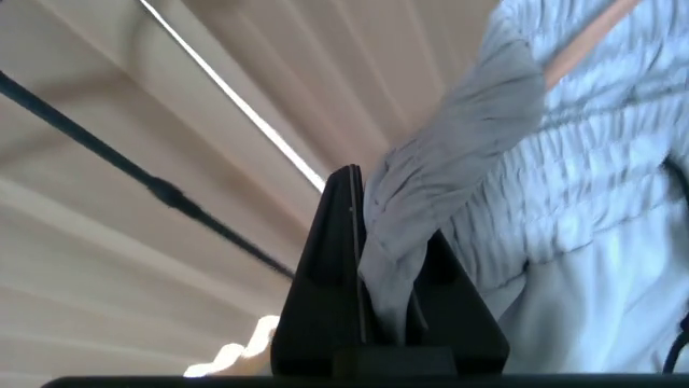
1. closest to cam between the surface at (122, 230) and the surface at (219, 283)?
surface at (122, 230)
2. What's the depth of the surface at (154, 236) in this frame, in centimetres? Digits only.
87.4
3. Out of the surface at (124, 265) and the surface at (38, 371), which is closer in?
surface at (124, 265)
